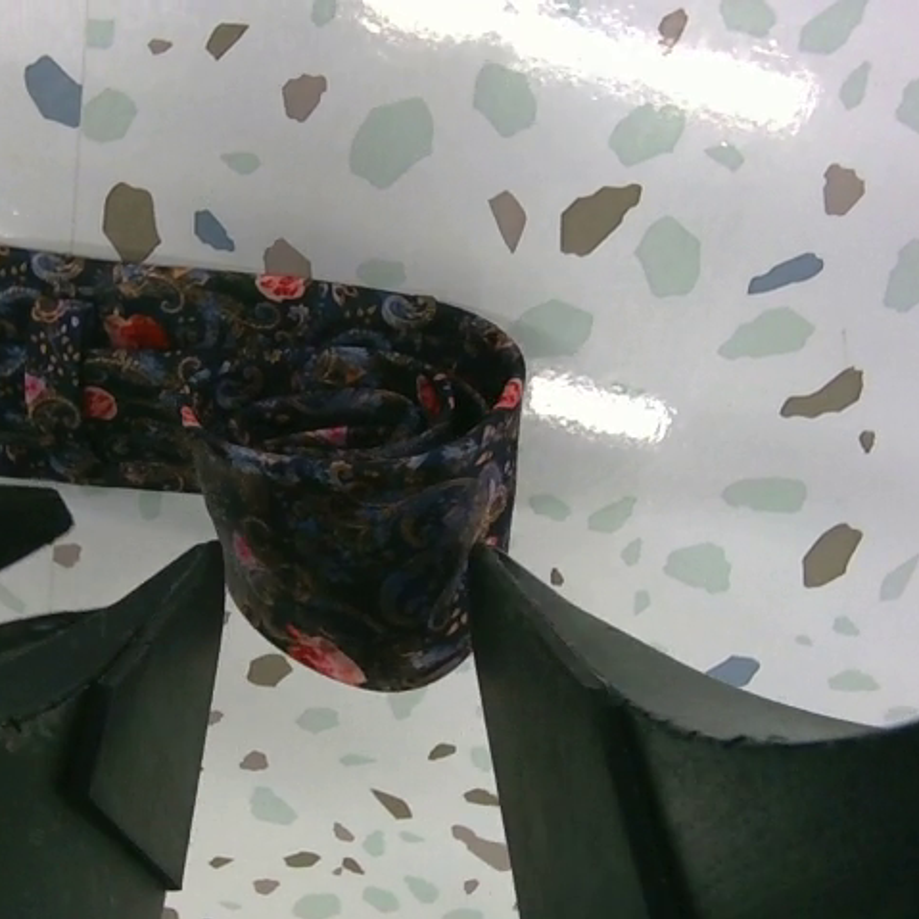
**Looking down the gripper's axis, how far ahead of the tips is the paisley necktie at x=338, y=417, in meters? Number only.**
0.043

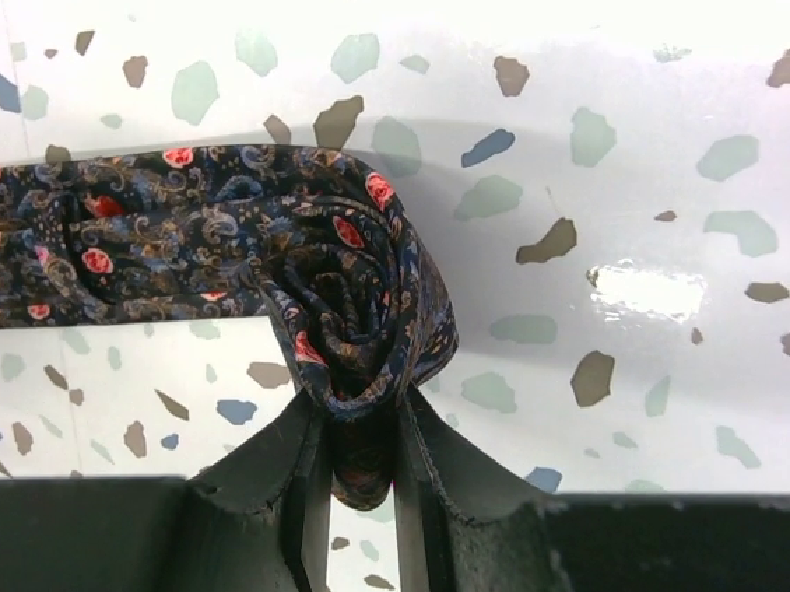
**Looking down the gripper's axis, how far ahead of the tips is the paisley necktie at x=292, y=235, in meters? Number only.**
0.044

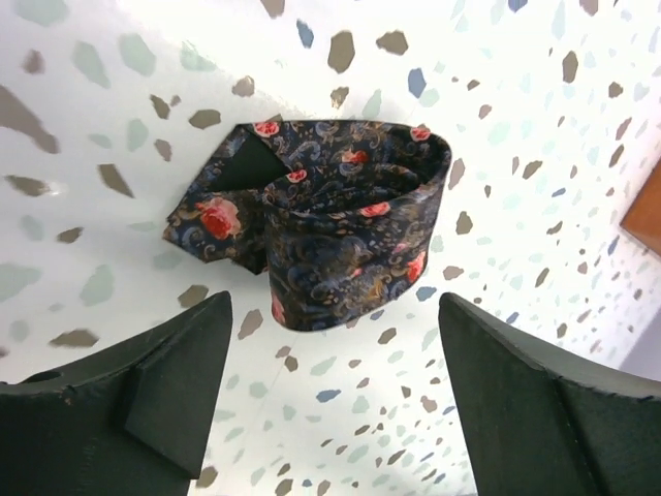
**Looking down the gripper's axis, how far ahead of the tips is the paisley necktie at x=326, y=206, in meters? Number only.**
0.073

